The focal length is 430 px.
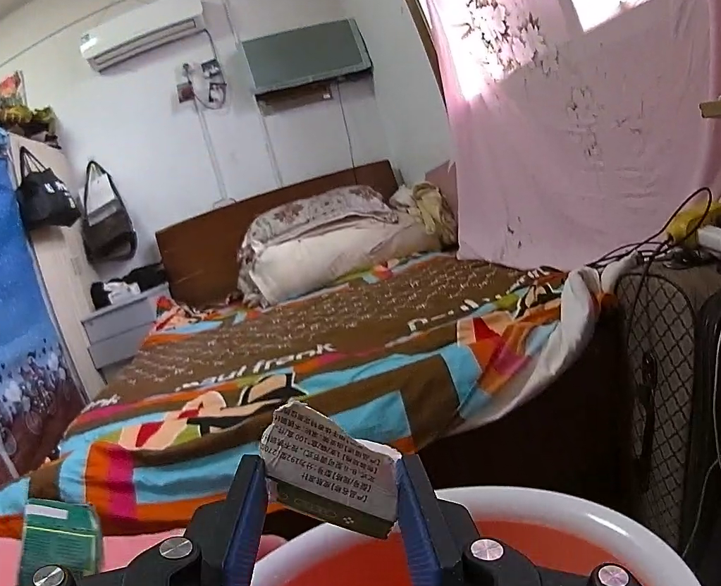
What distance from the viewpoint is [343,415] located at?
21.63 inches

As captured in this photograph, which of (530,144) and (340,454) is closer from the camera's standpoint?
(340,454)

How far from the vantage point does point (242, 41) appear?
232.6cm

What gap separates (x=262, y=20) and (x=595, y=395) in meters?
2.750

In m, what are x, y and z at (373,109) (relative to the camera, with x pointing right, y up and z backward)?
(0.094, 1.135, -2.516)

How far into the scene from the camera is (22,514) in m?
0.432

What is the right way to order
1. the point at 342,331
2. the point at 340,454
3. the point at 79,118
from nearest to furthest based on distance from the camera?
the point at 340,454 < the point at 342,331 < the point at 79,118

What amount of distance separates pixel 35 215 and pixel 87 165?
849 mm

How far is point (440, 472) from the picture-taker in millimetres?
531

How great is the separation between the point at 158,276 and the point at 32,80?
1787 mm

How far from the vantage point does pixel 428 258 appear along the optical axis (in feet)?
5.996

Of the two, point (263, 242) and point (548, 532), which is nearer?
point (548, 532)

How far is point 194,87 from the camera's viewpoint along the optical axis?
230.2cm

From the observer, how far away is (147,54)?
2.218 m

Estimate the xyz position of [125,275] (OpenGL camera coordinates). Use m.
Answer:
(-1.397, 0.143, -2.341)

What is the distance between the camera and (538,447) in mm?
556

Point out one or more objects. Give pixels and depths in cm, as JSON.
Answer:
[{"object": "torn printed carton", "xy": [328, 472], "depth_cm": 10.4}]

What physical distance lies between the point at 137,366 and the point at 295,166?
156.3 centimetres
